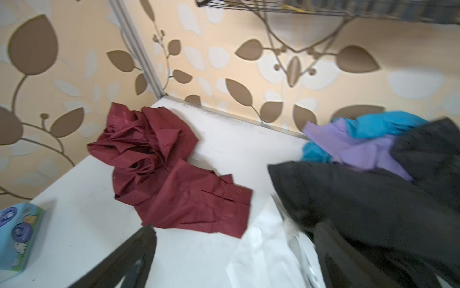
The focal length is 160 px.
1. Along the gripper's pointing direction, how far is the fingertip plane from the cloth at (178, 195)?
About 23.2 centimeters.
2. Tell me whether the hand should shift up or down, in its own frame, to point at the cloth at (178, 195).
Down.
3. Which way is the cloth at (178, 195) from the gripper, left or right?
Left.
